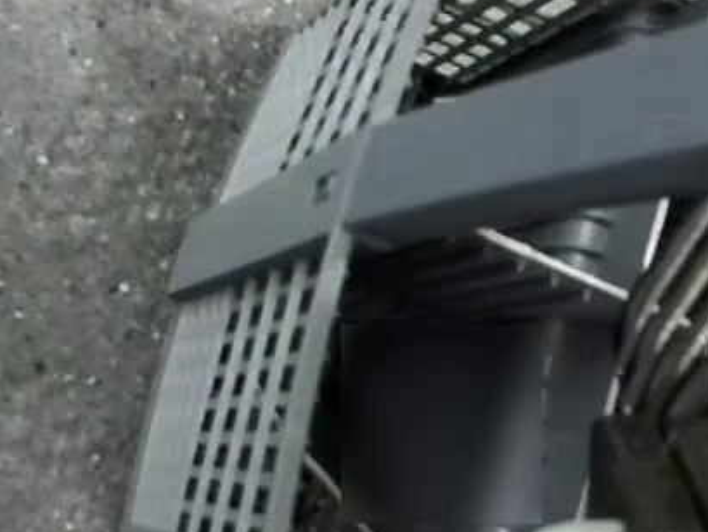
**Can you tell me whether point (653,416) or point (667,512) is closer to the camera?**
point (667,512)

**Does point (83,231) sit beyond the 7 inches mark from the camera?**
yes

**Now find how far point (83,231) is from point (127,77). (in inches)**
1.6 inches

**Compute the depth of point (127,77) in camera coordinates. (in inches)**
12.7 inches

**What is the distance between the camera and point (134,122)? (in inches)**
12.7 inches

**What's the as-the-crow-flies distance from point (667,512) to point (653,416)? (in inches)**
1.2 inches

